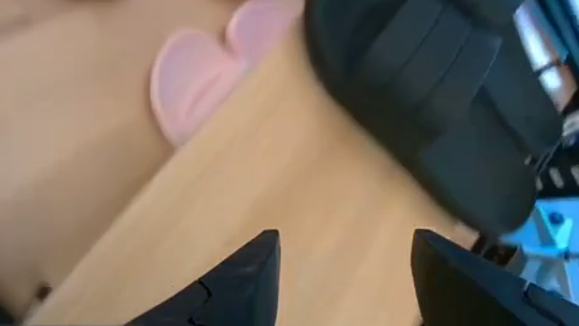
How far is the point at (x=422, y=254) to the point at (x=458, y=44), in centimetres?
21.3 centimetres
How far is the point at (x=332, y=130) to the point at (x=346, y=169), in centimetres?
2.6 centimetres
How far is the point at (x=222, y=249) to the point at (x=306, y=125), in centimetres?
8.9 centimetres
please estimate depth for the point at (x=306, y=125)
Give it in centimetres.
24.6 centimetres
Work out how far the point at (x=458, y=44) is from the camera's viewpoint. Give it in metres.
0.264 metres
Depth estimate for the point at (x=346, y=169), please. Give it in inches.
10.1 inches
